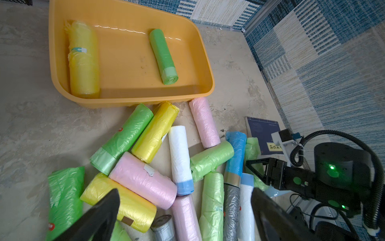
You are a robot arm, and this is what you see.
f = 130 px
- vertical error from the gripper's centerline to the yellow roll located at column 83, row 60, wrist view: up: 6 centimeters
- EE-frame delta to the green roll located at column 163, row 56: left: 6 centimeters; up: 6 centimeters; forward: 33 centimeters
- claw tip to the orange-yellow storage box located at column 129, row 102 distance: 22 centimeters
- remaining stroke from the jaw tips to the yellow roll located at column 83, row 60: 22 centimeters
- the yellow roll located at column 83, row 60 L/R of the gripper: left
